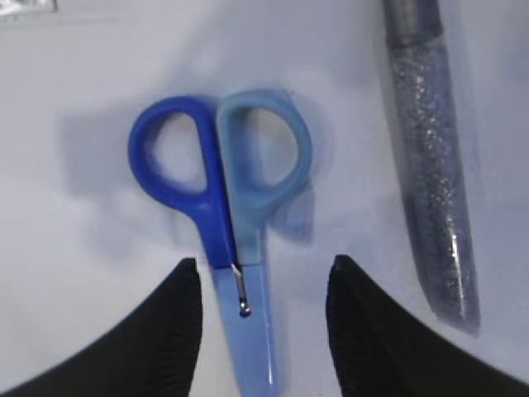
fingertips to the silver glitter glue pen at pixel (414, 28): 0.076 m.
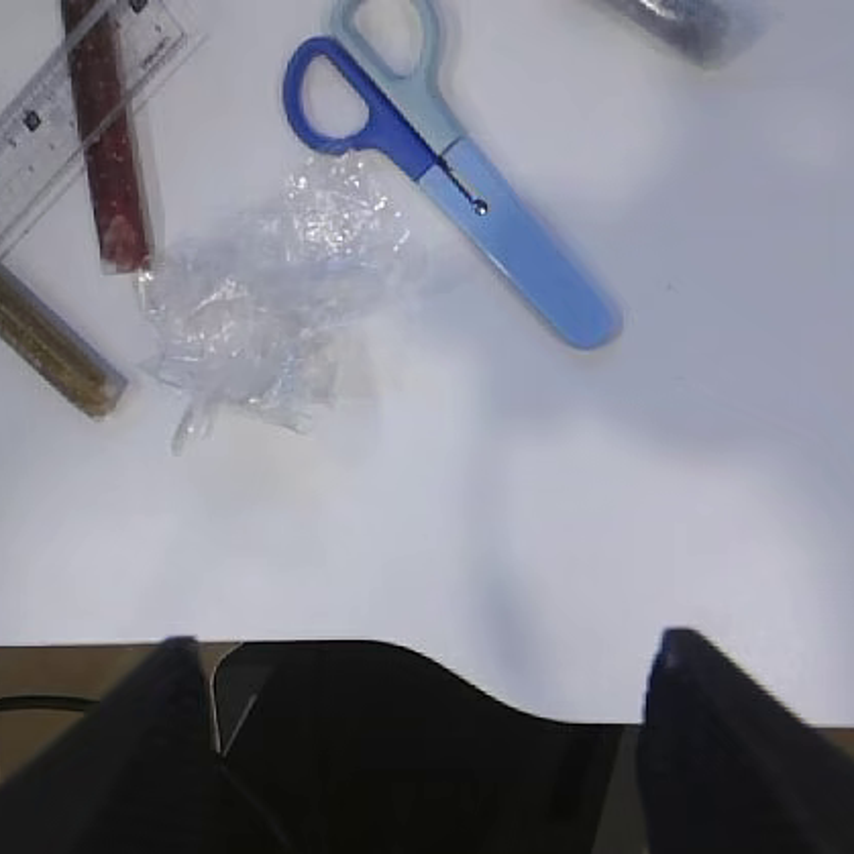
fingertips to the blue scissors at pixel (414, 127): 0.199 m.
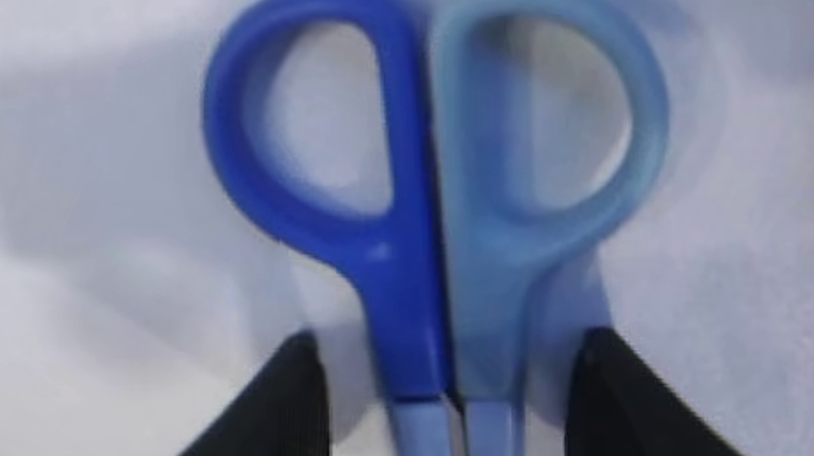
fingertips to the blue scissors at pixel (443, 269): 0.020 m.
